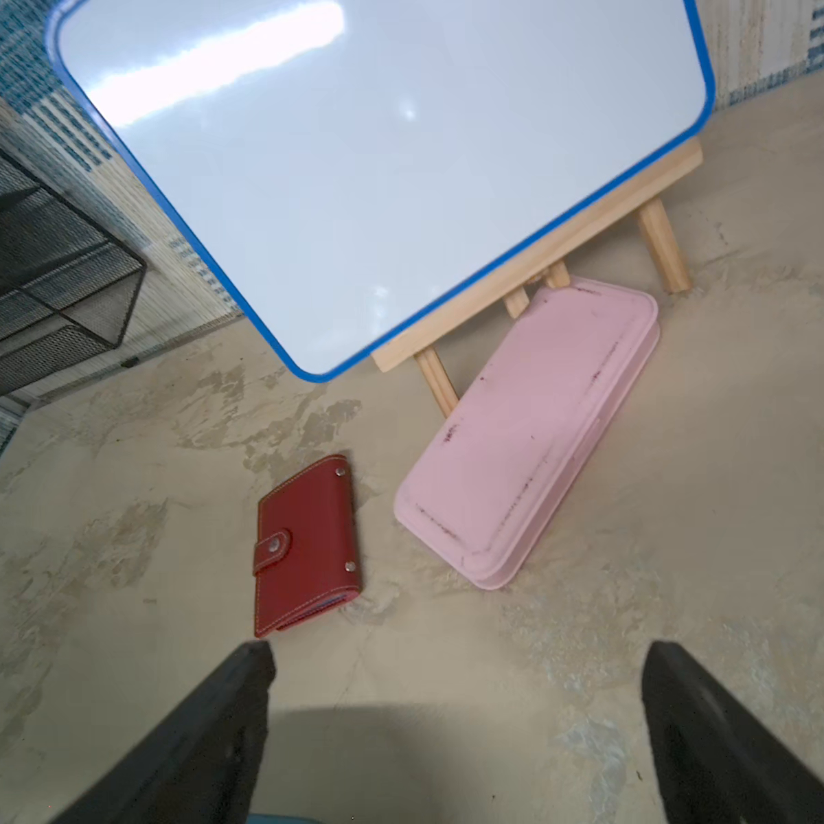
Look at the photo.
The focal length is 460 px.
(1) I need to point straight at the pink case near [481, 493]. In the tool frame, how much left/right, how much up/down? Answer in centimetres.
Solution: 1.2 cm to the right and 7.7 cm down
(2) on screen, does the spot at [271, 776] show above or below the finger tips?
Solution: below
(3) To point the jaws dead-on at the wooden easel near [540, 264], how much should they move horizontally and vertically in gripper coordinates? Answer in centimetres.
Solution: 4.8 cm to the right and 3.5 cm up
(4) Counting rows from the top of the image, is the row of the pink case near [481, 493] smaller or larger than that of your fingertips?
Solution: smaller
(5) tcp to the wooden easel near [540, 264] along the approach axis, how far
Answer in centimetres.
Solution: roughly 22.3 cm
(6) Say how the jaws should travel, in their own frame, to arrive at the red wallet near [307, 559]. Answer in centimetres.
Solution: 10.6 cm to the left, 14.3 cm down and 18.1 cm forward
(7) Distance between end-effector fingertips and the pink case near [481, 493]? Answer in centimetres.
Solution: roughly 18.1 cm
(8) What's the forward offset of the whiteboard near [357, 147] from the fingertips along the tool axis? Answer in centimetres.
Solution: roughly 22.6 cm
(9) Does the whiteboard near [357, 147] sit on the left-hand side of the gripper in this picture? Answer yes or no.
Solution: yes
